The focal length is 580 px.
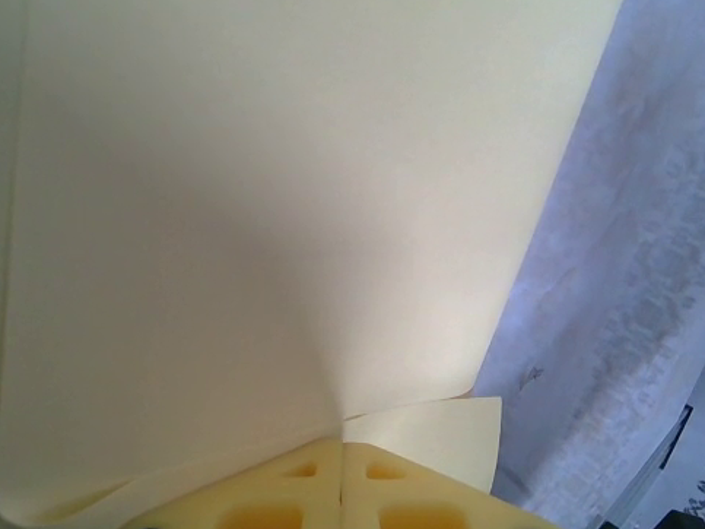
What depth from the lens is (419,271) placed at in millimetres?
102

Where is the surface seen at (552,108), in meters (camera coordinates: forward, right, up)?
(0.111, 0.038, 0.030)

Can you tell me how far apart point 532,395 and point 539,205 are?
0.221 ft

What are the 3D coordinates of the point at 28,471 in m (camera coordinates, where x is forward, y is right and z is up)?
(0.061, -0.035, -0.023)

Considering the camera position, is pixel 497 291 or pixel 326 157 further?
pixel 497 291

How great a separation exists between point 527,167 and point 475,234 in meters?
0.018

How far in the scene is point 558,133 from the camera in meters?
0.116

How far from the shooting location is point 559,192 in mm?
126

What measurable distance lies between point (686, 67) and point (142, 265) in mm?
150

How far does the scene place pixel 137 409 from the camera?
0.226ft

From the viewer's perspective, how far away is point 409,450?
111 millimetres

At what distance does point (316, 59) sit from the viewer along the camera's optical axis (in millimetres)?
69

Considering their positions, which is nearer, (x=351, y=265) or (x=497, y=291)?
(x=351, y=265)

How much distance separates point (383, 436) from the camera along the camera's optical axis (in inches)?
4.16

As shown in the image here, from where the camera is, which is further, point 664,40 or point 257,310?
point 664,40

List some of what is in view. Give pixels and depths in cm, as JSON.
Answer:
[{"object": "paper", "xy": [289, 168], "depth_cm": 7.2}]

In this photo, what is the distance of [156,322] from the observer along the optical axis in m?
0.066

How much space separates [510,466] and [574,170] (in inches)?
3.92
